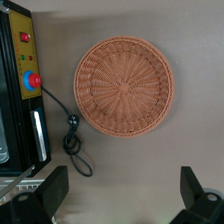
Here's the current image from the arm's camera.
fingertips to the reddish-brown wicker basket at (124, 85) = 44.6 cm
